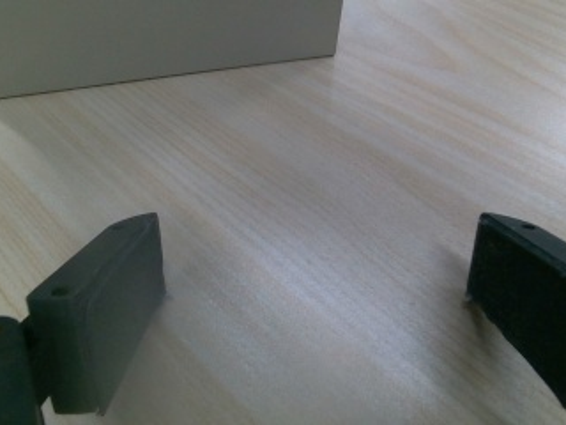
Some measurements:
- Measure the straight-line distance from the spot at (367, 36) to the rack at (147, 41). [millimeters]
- 89 mm.
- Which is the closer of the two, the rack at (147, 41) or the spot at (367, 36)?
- The rack at (147, 41).
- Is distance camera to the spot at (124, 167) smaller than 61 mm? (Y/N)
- N.
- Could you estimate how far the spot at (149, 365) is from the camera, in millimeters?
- 98 mm.
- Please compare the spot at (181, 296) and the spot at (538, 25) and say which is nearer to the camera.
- The spot at (181, 296).
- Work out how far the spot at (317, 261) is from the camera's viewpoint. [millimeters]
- 113 mm.
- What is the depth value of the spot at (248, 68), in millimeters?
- 152 mm.
